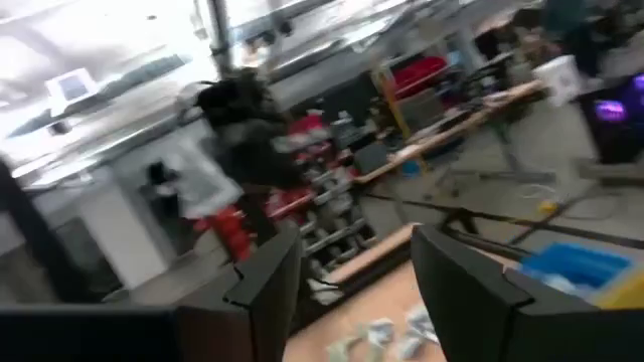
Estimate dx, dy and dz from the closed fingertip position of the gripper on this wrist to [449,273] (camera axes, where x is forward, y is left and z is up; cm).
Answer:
(-3.0, -2.0, -0.3)

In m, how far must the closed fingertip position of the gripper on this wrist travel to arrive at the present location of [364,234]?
2.40

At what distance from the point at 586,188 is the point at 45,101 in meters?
5.17

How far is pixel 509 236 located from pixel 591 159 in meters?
0.80

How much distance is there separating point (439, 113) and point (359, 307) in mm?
3255

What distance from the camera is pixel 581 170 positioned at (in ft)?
7.29

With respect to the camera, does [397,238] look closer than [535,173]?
Yes

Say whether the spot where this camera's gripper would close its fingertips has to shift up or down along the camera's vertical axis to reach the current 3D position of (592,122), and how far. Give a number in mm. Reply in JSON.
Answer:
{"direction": "up", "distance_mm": 409}

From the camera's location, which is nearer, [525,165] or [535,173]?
[535,173]

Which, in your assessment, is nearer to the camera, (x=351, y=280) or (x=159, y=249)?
(x=351, y=280)

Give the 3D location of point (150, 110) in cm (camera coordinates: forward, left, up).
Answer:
(437.0, 232.9, 99.1)

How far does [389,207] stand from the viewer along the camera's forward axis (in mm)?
3729

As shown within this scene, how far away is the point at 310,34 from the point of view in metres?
4.64

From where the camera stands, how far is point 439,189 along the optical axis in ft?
11.96

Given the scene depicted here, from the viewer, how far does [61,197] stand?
15.948 ft

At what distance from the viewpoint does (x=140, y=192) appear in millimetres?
4997

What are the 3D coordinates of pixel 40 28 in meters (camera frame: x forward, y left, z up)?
(2.853, 2.491, 1.368)

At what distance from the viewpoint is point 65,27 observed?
2944 millimetres

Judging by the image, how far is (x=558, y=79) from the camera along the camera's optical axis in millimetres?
3787

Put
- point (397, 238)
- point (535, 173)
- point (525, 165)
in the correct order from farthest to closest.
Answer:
point (525, 165) → point (535, 173) → point (397, 238)

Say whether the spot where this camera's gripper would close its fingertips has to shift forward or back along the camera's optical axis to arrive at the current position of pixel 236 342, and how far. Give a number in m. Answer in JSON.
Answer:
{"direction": "back", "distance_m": 0.058}

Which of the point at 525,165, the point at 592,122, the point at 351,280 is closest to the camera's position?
the point at 351,280

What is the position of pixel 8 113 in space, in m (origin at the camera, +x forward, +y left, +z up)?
(3.490, 3.395, 0.761)

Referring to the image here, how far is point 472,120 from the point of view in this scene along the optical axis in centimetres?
249.0

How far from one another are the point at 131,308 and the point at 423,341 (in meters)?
0.56

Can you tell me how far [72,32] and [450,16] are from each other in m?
4.86

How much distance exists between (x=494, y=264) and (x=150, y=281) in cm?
590.6
